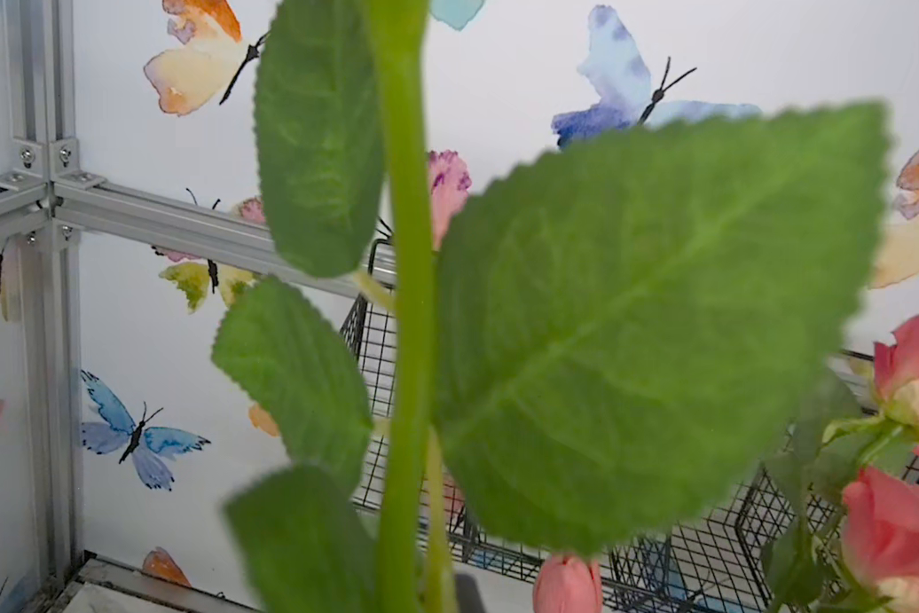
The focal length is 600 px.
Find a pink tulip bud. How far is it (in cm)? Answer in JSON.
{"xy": [577, 592], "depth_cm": 30.4}
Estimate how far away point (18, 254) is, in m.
0.517
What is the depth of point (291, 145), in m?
0.096
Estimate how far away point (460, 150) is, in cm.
45.5
